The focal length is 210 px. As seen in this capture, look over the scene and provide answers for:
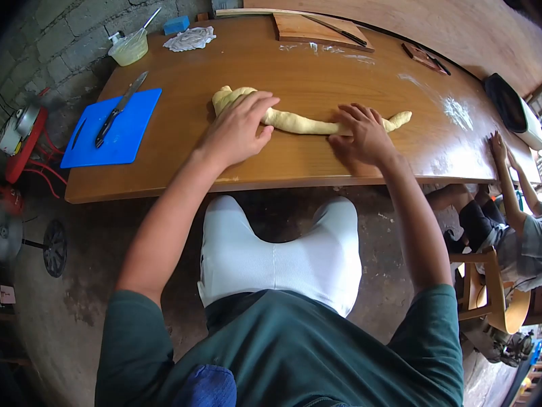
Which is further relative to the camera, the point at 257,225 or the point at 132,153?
the point at 257,225

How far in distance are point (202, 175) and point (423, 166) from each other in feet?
1.71

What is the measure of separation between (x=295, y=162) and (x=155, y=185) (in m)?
0.29

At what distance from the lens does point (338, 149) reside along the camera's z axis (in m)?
0.40

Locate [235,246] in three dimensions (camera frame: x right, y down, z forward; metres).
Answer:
(-0.103, 0.123, 0.582)

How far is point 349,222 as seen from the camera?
0.63m

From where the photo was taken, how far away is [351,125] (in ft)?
1.24

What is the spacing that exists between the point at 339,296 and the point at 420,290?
0.886ft

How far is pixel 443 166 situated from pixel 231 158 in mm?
564

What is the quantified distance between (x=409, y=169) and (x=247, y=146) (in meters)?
0.29

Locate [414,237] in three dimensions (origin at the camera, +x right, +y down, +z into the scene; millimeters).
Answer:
(245, 58, 291)

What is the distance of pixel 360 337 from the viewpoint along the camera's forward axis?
26.8 centimetres

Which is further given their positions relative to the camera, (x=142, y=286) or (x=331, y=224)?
(x=331, y=224)

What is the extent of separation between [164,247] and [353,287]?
530mm

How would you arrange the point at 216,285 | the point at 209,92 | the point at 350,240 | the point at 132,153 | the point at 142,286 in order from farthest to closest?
the point at 350,240, the point at 216,285, the point at 209,92, the point at 132,153, the point at 142,286

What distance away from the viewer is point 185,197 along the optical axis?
11.31 inches

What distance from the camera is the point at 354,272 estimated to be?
585 millimetres

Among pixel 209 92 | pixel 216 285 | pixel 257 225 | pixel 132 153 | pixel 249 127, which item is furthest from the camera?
pixel 257 225

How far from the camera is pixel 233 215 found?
66.4cm

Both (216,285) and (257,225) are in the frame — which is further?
(257,225)

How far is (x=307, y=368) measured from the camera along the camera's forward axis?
18.6 cm

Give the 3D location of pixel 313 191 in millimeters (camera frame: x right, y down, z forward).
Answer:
(248, -68, 1207)

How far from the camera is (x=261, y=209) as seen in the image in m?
1.13
